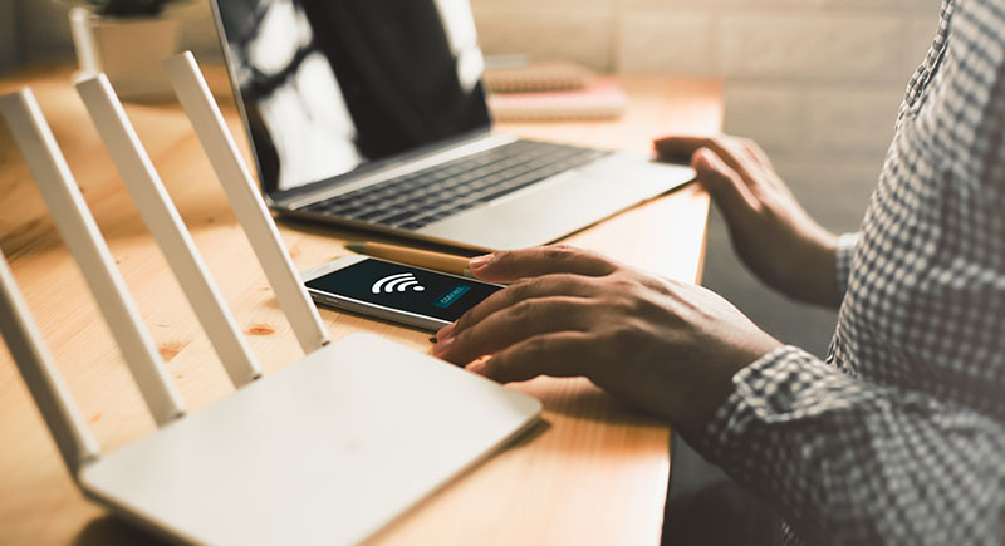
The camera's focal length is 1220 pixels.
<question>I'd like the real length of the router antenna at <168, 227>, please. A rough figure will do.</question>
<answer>16cm</answer>
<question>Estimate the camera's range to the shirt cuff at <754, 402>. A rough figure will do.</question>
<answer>59cm</answer>
